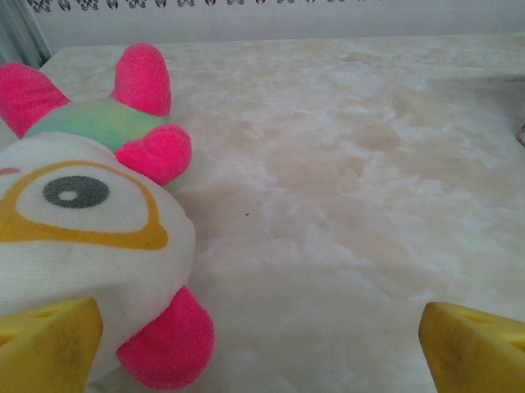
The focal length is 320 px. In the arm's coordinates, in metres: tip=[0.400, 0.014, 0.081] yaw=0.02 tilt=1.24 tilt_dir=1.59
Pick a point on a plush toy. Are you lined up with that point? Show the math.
Plush toy: at (83, 205)
Where the gripper would land if lowered straight down: (260, 384)
Error right in the image: about -0.065 m
Error up in the image: about 0.039 m
Image right, in the arm's axes = (cos(yaw), sin(yaw)) = (cos(0.02), sin(0.02)) = (1.000, 0.020)
Image up, in the arm's axes = (-sin(yaw), cos(yaw)) = (-0.020, 1.000)
Move = error right * image right + error up * image up = -0.065 * (1.000, 0.020) + 0.039 * (-0.020, 1.000) = (-0.066, 0.038) m
New position = tip + move = (0.400, 0.014) + (-0.066, 0.038) = (0.334, 0.052) m
Distance to move = sqrt((-0.066)^2 + 0.038^2) = 0.076 m
Lined up (within 0.02 m)? 0.076 >= 0.02, so no
